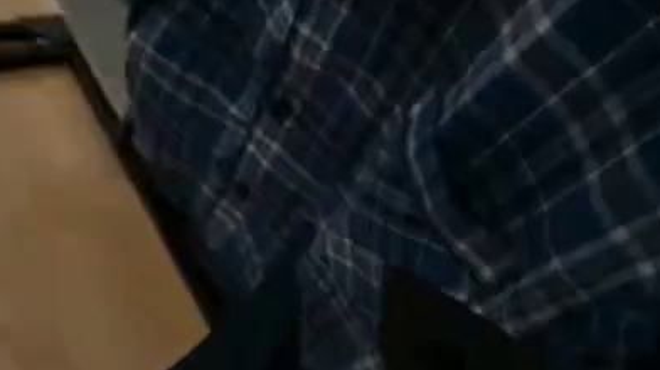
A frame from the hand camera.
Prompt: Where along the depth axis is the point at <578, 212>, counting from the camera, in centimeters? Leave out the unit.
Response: 23.6

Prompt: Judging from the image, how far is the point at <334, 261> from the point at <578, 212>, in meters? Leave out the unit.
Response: 0.177

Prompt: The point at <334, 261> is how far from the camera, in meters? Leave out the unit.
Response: 0.376

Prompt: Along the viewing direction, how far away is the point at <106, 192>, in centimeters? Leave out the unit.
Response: 58.3

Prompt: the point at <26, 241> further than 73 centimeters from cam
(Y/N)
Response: N

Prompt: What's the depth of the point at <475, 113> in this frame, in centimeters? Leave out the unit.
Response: 26.9

